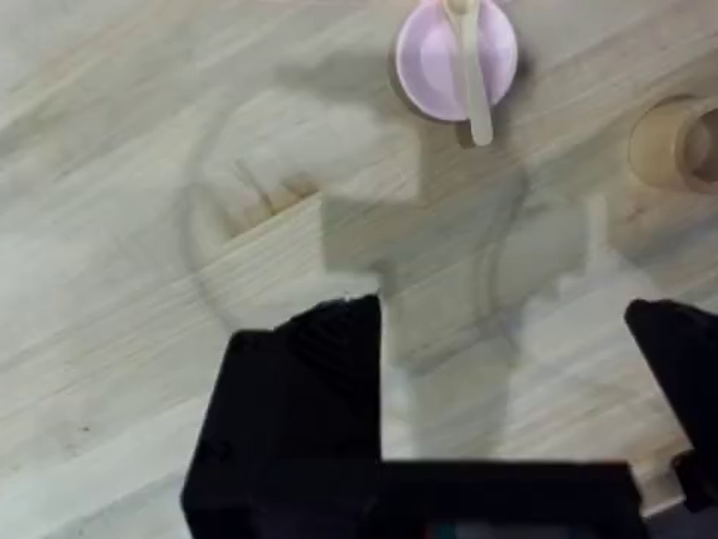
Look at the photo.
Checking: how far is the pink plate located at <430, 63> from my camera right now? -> Around 14 in
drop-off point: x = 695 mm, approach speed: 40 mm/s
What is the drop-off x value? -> The drop-off x value is 695 mm.
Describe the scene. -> A black gripper is seen from above over a light wood-grain surface marked by shadows. Near the top is a small pink dish with a pale spoon across it, and a tan, cup-like object lies at the right edge.
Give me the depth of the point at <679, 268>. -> Around 16 in
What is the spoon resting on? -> A small pink dish
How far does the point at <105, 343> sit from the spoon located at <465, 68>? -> Around 13 in
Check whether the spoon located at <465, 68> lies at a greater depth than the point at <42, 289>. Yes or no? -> No
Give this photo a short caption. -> Gripper above a pale wooden tabletop
